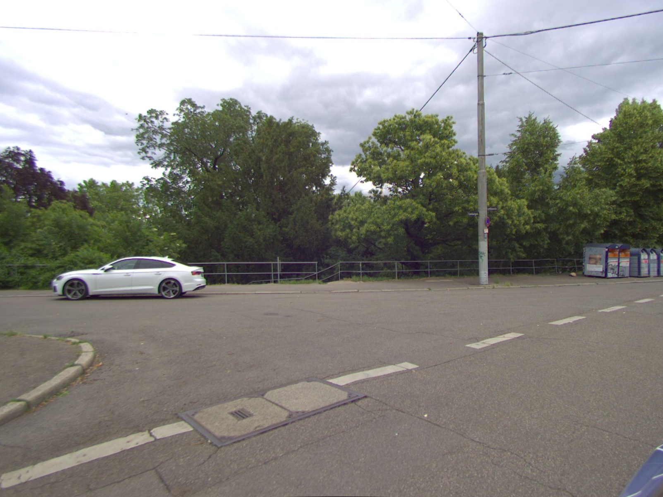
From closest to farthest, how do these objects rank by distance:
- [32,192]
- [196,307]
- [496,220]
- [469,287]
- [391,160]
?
[196,307] → [469,287] → [391,160] → [496,220] → [32,192]

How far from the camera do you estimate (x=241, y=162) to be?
24.8 meters

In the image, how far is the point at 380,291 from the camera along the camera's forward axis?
16.0 m

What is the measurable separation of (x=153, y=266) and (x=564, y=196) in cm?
2259

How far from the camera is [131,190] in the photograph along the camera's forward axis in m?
62.1

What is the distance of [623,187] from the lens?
27.9 meters

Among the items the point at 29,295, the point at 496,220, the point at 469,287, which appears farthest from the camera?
the point at 496,220

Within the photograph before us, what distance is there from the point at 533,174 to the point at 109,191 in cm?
6030

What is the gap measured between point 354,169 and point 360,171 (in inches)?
43.5

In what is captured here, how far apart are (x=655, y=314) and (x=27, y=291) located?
1972 centimetres

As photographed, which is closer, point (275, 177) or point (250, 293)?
point (250, 293)

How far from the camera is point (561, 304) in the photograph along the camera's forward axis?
11094mm

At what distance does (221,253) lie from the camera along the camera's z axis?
24774 millimetres

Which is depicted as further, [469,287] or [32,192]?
[32,192]

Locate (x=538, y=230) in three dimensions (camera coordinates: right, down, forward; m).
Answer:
(12.64, -1.06, 24.80)

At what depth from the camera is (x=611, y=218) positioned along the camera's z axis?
2832cm

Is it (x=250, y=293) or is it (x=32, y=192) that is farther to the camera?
(x=32, y=192)

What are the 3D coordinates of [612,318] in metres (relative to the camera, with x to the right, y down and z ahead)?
(6.10, 1.46, 8.85)

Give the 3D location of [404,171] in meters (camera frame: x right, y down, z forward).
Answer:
(3.73, -3.82, 21.01)

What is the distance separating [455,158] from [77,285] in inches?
654

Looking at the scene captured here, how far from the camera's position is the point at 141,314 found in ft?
32.9

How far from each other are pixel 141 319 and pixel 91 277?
5.23 m

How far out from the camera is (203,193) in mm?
23871
